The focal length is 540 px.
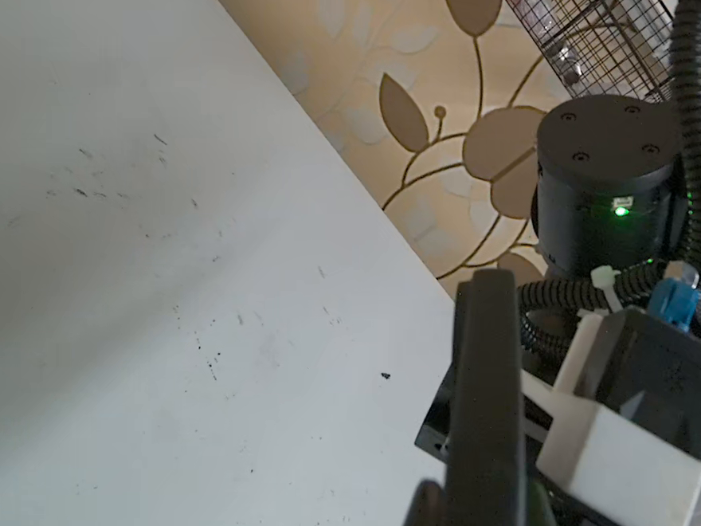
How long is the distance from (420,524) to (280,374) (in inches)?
17.28

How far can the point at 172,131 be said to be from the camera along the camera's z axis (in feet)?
1.864

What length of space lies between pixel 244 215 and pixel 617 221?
0.438 m

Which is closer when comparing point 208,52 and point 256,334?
point 256,334

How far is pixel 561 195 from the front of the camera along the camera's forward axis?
0.197 meters

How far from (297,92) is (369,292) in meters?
0.327

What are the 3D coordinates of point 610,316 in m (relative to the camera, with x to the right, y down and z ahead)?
(0.069, 0.014, 0.132)

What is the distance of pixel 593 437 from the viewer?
0.118 m

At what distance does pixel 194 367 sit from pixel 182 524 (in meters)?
0.104

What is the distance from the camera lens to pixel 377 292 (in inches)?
25.61

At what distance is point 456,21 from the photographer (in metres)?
0.657

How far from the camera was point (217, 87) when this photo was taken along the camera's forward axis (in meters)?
0.640

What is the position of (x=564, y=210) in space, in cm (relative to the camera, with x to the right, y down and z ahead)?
(8.6, -1.9, 20.0)

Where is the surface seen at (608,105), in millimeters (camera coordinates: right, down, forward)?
(113, -64, 211)

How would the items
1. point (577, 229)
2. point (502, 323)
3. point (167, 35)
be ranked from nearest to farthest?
point (502, 323) → point (577, 229) → point (167, 35)

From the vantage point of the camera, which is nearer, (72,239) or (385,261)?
(72,239)

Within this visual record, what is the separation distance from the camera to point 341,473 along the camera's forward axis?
505mm

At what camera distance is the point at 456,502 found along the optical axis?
0.065 meters

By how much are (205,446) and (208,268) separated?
144 millimetres

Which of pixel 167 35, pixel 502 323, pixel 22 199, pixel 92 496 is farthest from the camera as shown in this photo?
pixel 167 35

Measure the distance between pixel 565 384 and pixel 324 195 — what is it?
55.0 cm

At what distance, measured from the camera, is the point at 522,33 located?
24.56 inches
